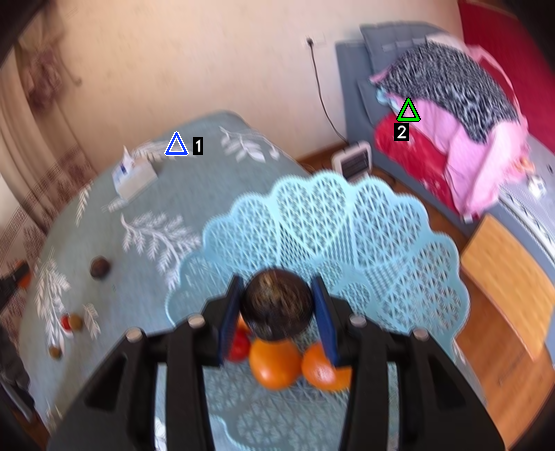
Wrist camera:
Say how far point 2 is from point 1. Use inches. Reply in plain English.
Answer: The 3D distance between point 2 and point 1 comes to 46.3 inches.
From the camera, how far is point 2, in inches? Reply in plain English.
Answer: Relative to the camera, point 2 sits at a depth of 35.0 inches.
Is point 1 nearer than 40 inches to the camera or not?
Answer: Yep.
